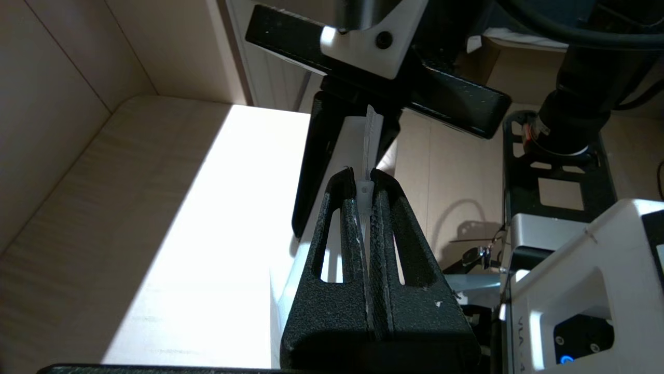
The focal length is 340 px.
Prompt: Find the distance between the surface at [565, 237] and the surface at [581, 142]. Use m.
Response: The distance is about 0.155m.

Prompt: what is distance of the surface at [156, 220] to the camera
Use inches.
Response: About 13.3in.

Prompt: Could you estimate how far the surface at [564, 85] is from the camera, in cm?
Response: 46.1cm or so.

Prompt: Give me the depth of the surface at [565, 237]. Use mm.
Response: Looks like 461mm.

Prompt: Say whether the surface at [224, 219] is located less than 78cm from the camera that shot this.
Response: yes

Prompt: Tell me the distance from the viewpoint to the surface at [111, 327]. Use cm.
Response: Roughly 28.4cm from the viewpoint.

